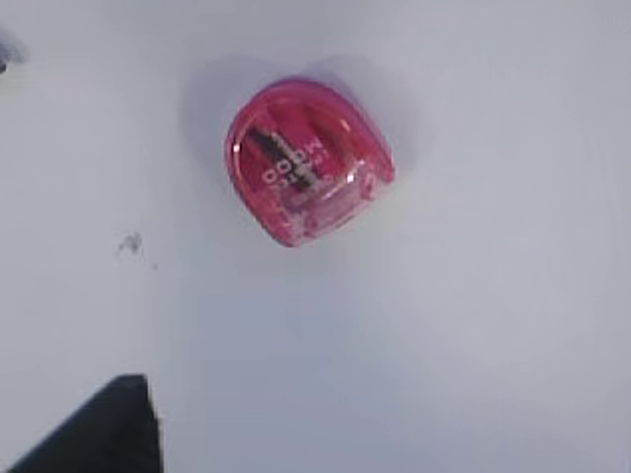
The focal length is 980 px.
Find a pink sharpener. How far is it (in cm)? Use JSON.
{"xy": [308, 160], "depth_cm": 24.9}
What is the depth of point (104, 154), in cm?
26.8
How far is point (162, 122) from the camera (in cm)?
26.5
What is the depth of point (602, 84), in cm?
25.6
